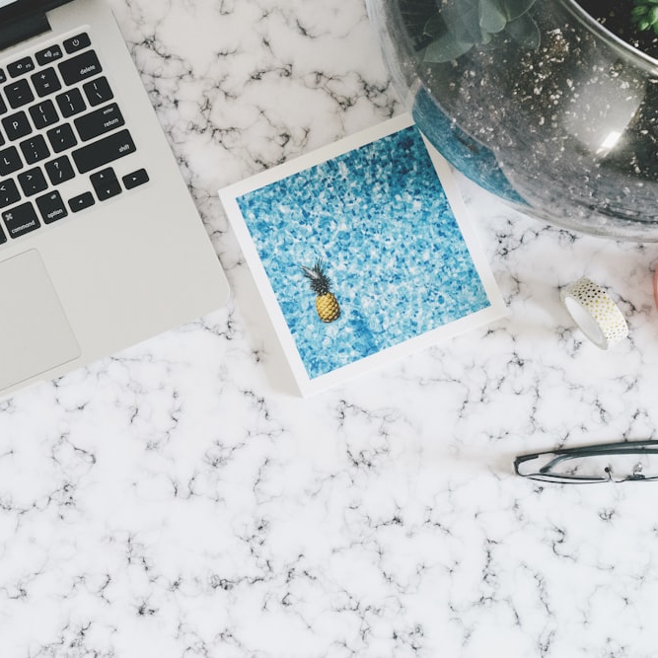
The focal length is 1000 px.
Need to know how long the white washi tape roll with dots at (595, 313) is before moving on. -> 0.048 m, roughly.
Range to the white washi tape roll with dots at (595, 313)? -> Around 0.636 m.
